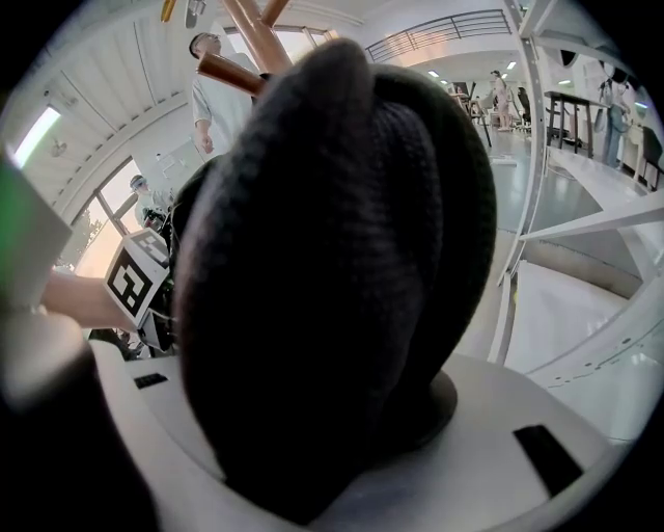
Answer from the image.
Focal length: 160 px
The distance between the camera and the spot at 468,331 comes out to 0.52 m.
